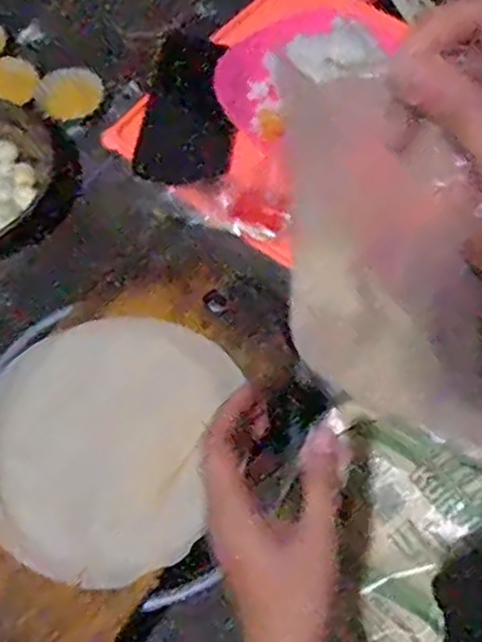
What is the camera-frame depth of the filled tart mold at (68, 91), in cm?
77.5
